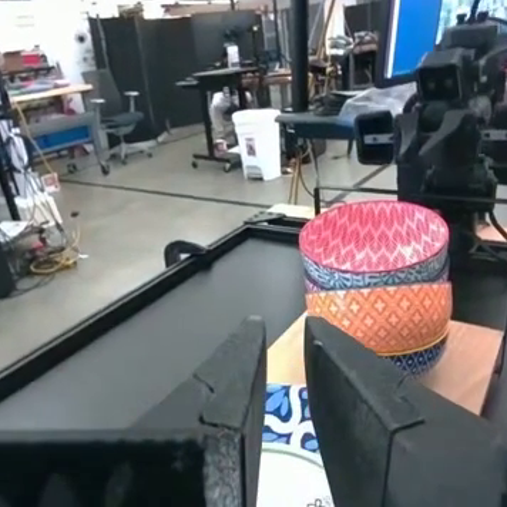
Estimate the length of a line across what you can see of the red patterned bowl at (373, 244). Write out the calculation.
Actual size ≈ 11.2 cm
Edges: (301, 249), (447, 238)
Size in the image = √((447 - 301)² + (249 - 238)²) = 146 px
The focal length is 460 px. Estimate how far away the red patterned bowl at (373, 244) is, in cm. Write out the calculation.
Depth = focal length × actual size / size in the image = 460 × 11.2 / 146 = 35.3 cm
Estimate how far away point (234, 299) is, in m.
0.661
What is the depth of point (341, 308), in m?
0.354
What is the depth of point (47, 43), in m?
4.665
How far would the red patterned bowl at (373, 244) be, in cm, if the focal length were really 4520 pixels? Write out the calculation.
Depth = focal length × actual size / size in the image = 4520 × 11.2 / 146 = 346.7 cm
